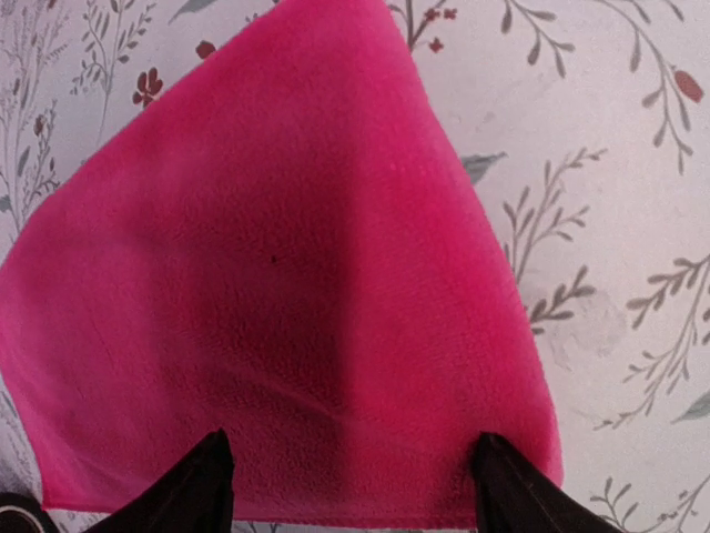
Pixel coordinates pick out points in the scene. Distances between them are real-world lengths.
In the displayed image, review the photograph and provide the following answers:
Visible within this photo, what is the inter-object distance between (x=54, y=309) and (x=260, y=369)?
11.9 centimetres

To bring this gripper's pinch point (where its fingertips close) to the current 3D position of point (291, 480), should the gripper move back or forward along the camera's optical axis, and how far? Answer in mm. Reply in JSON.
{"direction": "forward", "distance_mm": 21}

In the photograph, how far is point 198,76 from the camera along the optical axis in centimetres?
10.6

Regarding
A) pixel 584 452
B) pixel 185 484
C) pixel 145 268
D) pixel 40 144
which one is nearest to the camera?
pixel 185 484

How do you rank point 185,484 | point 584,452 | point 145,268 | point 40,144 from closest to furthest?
point 185,484, point 584,452, point 145,268, point 40,144

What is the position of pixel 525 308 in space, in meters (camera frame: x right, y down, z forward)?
(0.045, 0.012, 0.090)

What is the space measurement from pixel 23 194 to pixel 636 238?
0.27m

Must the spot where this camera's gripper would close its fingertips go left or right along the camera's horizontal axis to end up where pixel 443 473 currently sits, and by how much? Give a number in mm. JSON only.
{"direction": "right", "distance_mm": 27}

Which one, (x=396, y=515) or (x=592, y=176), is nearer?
(x=592, y=176)

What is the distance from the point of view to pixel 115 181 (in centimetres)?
12.1

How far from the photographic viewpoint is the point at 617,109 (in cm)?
7.5

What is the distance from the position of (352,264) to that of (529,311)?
48mm

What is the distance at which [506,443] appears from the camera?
0.266 feet

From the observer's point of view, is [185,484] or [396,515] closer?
[185,484]

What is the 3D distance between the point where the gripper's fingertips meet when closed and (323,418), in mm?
17

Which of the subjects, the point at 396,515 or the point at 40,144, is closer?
the point at 396,515

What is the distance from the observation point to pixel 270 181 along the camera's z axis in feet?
0.33

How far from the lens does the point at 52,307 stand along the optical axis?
0.14 meters

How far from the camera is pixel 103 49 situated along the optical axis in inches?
4.79

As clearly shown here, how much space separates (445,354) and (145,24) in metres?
0.16

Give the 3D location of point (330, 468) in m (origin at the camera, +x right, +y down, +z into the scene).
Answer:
(-0.007, 0.066, 0.110)

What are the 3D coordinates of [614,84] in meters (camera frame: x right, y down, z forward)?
(0.067, -0.045, 0.074)

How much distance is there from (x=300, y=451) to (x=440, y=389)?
0.05 meters

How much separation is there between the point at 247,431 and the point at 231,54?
12.2 centimetres

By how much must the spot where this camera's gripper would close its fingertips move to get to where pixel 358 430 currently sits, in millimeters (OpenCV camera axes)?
(2, -2, 10)

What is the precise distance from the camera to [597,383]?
0.09m

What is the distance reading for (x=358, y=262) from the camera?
3.82 inches
